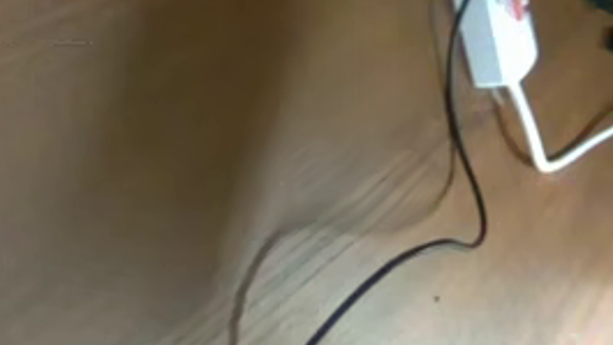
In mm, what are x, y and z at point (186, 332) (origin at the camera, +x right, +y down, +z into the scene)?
(-55, 73, 339)

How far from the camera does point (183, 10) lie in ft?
1.125

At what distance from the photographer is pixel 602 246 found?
0.707 m

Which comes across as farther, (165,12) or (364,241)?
(364,241)

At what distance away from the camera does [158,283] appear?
329mm

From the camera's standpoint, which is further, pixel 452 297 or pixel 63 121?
pixel 452 297

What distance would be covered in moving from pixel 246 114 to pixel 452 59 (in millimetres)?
195

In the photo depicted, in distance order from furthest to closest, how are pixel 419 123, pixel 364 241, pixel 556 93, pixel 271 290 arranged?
pixel 556 93 → pixel 419 123 → pixel 364 241 → pixel 271 290

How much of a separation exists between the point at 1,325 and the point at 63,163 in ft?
0.220

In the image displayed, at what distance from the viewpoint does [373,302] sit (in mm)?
445

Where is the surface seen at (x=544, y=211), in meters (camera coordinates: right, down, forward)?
(0.193, 0.033, 0.617)

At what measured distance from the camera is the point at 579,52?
26.15 inches

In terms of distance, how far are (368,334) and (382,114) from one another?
5.14 inches

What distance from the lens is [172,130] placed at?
0.337 metres

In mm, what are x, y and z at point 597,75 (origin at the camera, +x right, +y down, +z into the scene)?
(263, -87, 696)

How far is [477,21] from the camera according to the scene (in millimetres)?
510

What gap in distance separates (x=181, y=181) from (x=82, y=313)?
7.5 centimetres

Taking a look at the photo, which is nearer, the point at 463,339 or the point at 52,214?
the point at 52,214

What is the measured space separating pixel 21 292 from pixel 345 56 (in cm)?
22.5

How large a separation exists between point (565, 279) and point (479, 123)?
0.636 ft

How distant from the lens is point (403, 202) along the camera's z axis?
46.8 cm

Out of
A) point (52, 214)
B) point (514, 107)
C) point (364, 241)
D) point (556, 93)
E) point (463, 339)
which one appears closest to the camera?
point (52, 214)

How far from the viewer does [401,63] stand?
46.7cm
